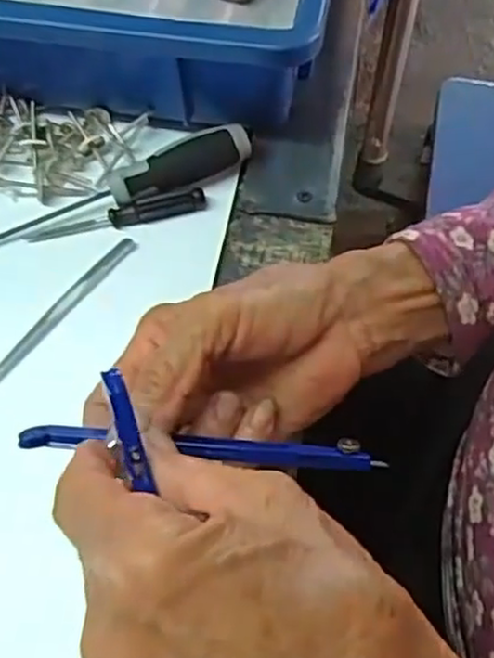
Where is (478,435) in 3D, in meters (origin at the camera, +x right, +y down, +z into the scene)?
(0.102, 0.046, 0.309)

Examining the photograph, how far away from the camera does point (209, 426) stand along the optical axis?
26.0 cm

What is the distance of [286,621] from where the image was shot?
0.16 m

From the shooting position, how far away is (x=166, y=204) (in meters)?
0.36

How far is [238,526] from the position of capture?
172 millimetres

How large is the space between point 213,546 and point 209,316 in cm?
9.8

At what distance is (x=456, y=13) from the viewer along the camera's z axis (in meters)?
1.52

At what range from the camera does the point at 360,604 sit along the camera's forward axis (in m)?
0.16

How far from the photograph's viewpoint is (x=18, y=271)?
1.221 ft

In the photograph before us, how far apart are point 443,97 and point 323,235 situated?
0.91 meters

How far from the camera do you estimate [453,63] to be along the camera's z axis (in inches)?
54.93

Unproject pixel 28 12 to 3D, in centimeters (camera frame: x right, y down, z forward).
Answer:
(-10.6, -15.5, 33.8)

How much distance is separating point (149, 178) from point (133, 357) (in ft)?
0.43

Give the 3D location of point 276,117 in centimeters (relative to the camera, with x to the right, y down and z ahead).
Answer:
(1.7, -12.0, 38.9)

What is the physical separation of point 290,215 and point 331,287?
0.11m

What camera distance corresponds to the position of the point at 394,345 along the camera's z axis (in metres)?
0.28

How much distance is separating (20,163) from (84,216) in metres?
0.06
